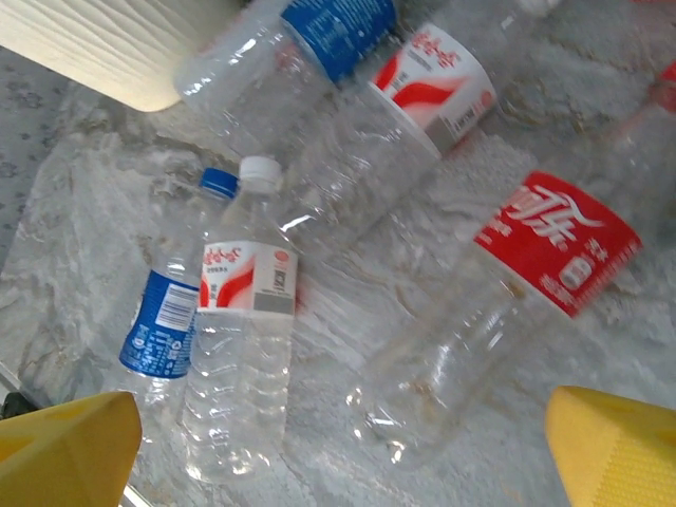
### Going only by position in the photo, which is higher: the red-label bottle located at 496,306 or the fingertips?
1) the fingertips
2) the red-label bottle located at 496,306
2)

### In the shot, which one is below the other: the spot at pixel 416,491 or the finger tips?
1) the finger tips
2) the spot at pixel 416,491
2)

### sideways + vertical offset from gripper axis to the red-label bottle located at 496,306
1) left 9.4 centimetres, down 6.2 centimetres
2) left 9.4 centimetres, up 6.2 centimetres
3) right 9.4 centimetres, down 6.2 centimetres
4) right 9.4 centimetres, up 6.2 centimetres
3)

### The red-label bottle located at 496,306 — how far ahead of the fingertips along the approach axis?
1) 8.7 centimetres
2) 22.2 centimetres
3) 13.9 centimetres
3)

